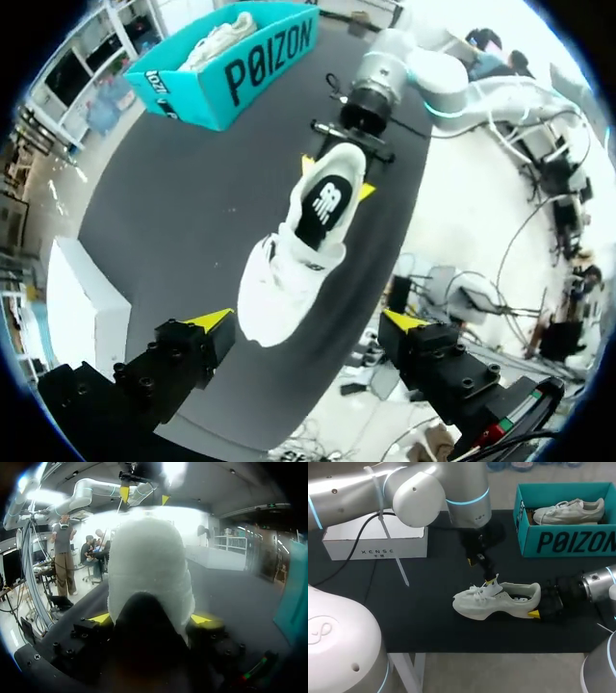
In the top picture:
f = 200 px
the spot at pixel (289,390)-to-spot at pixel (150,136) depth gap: 0.044 m
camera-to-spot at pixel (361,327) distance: 0.308 m
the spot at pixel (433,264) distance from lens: 1.047 m
